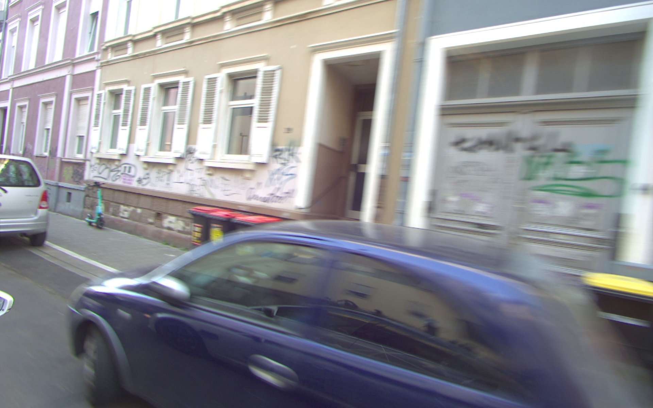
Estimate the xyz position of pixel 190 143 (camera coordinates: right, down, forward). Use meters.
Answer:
(-3.23, -1.57, 7.86)

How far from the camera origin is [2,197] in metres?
5.82

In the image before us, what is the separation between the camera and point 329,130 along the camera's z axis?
21.1 feet

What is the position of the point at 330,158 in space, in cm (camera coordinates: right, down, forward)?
(5, -102, 653)

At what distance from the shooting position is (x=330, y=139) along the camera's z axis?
21.2 feet

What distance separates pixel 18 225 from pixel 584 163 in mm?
8855

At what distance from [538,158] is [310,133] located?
3.54 m

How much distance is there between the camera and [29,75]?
13611 mm

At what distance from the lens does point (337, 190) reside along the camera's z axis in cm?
688

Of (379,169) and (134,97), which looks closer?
(379,169)

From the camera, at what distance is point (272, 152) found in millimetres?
6472

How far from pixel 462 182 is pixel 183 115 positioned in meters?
6.42

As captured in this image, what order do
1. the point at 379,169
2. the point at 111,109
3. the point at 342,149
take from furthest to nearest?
1. the point at 111,109
2. the point at 342,149
3. the point at 379,169

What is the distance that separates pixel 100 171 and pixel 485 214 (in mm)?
10683

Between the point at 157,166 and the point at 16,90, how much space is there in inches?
456

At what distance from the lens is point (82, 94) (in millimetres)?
11118

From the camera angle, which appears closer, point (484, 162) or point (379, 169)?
point (484, 162)

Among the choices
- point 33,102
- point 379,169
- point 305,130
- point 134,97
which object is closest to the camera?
point 379,169

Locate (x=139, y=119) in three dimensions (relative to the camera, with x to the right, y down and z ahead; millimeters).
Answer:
(-5004, -2402, 8934)

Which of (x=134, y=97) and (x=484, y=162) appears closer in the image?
(x=484, y=162)

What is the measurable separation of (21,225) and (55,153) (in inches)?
294

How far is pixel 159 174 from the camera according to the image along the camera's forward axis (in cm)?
846

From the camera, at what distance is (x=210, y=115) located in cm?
740
